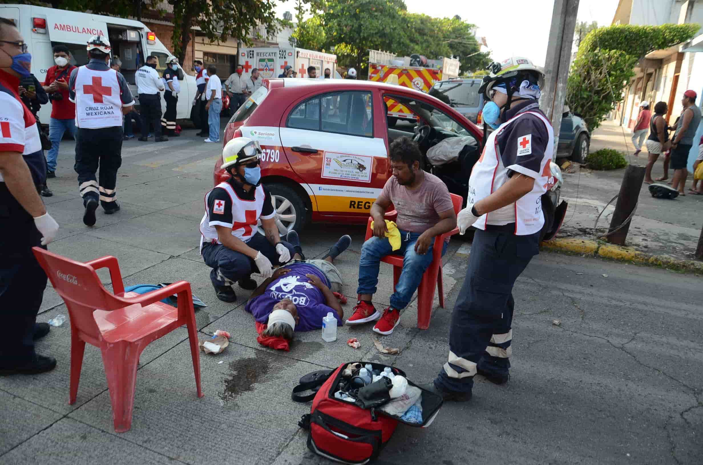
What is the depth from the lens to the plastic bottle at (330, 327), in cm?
369.5
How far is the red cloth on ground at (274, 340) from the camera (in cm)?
351.6
